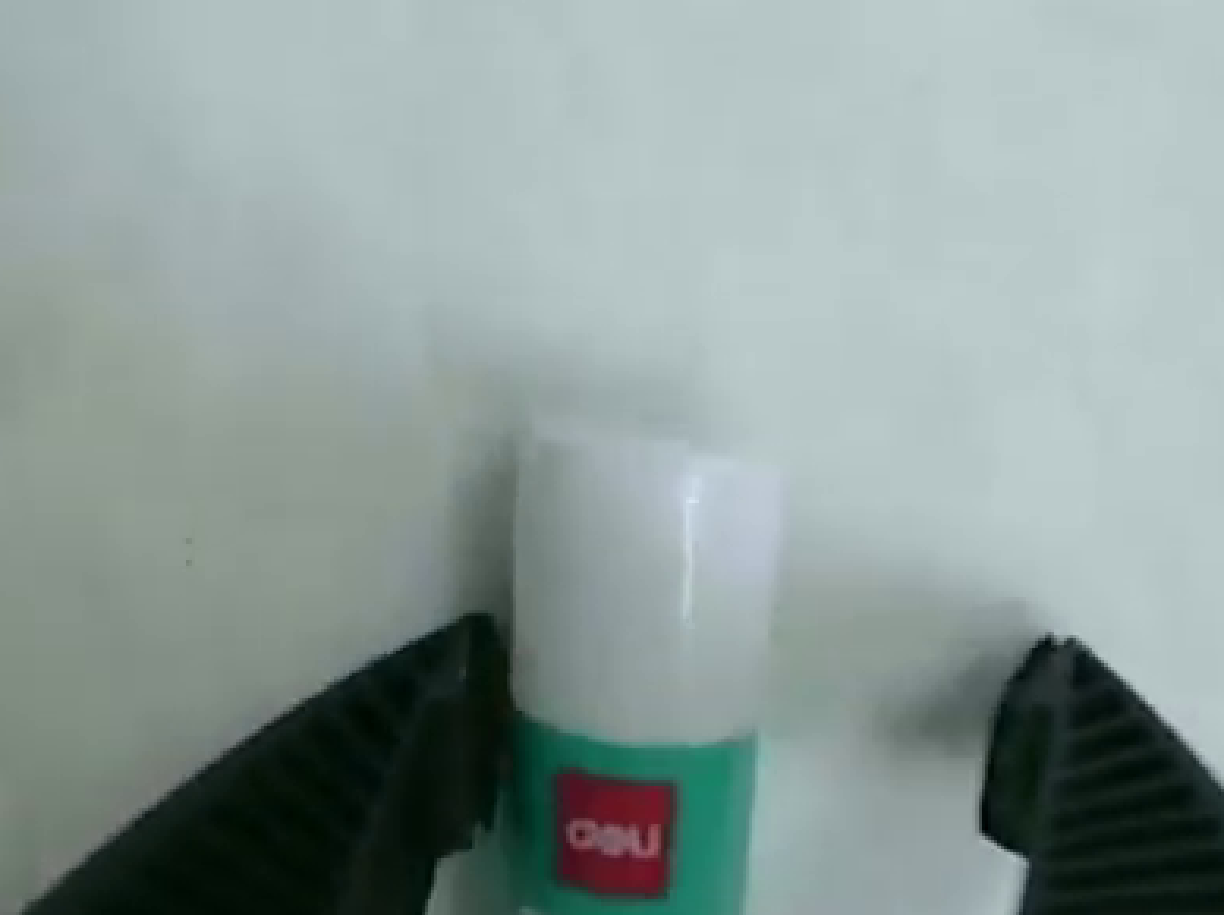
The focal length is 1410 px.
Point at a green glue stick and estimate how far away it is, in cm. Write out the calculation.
Location: (646, 539)
Edges: (508, 814), (751, 825)
Apparent size = √((751 − 508)² + (825 − 814)²) = 243 px
Actual size ≈ 1.8 cm
Depth = focal length × actual size ÷ apparent size = 1410 × 1.8 ÷ 243 = 10.4 cm
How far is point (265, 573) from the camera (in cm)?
11.4
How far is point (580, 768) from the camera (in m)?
0.102
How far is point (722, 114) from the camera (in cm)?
10.8
